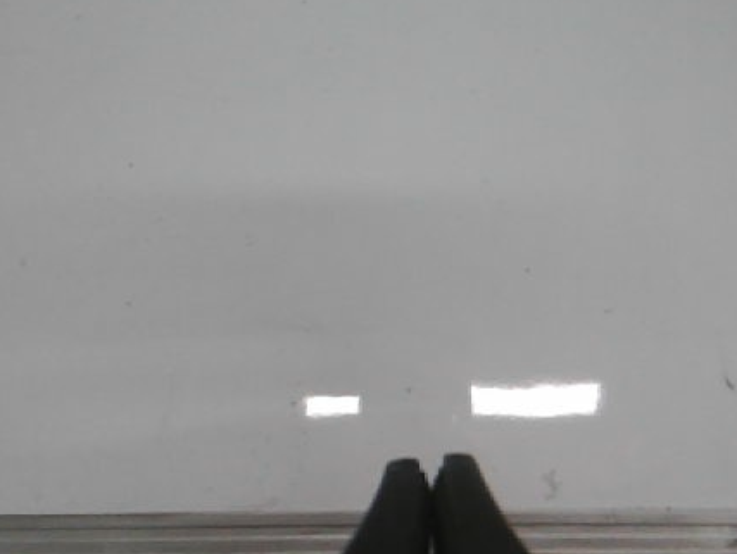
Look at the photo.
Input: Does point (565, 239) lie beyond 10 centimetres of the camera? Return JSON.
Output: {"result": true}
